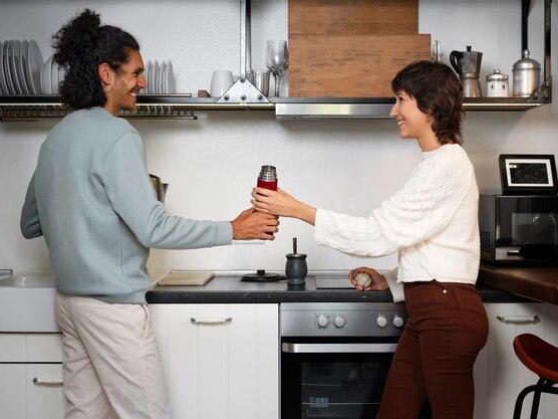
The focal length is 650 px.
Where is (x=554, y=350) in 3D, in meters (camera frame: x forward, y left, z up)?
(2.17, -0.92, -0.47)

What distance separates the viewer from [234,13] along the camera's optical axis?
306 cm

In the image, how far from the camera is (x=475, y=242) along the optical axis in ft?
6.74

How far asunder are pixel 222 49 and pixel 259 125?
1.29 ft

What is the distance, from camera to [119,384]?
203 cm

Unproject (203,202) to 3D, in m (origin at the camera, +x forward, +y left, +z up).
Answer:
(3.09, 0.36, 0.03)

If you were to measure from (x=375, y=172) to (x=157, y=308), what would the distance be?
1.24 m

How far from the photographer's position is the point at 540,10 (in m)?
3.03

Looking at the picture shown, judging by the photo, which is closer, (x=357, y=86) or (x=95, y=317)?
(x=95, y=317)

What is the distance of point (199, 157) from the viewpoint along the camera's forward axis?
3.09m

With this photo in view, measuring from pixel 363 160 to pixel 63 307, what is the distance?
1.55 meters

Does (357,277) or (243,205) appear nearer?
(357,277)

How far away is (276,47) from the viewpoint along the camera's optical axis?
276 centimetres

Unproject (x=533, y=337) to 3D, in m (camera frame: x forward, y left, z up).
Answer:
(2.19, -0.86, -0.43)

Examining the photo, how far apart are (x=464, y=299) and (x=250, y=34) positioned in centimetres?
159

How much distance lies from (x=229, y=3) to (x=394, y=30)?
0.78 m

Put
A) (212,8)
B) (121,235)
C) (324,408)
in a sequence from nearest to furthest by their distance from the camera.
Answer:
(121,235), (324,408), (212,8)

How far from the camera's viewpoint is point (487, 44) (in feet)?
9.99

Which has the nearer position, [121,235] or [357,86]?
[121,235]

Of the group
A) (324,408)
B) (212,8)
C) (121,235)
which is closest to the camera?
(121,235)

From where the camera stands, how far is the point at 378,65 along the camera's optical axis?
2.75m

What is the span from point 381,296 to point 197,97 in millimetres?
1109

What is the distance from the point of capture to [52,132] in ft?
6.75
